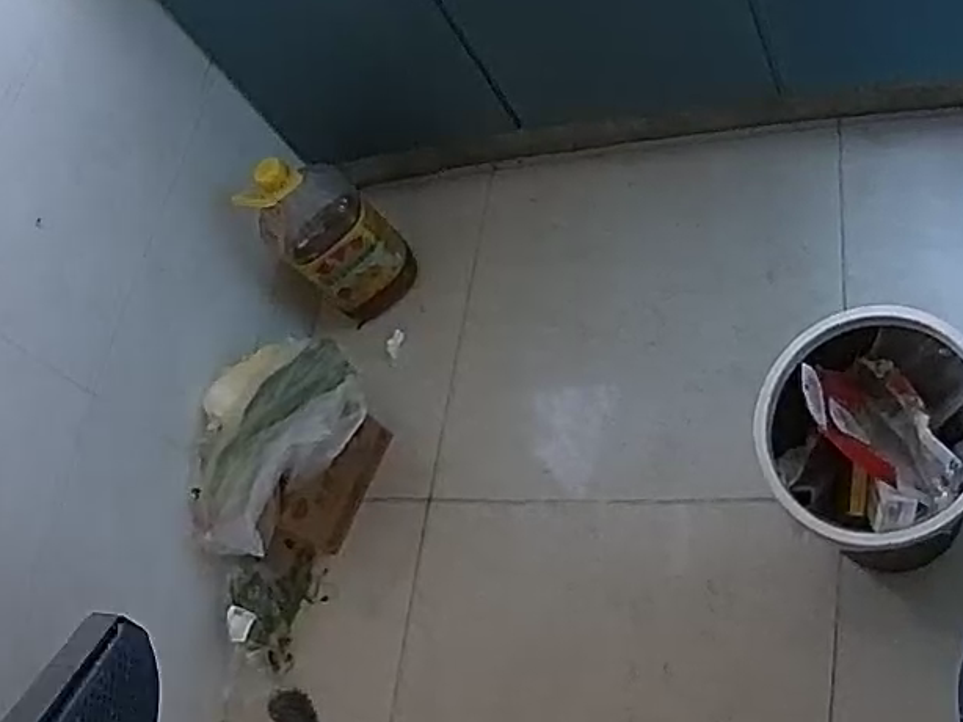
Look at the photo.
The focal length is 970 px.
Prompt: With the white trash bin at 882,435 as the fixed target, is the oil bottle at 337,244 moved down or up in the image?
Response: Down

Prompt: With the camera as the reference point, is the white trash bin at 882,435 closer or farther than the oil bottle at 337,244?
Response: Closer

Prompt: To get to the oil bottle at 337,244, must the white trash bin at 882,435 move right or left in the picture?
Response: Left

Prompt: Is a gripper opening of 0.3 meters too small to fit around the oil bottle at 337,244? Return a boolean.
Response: False

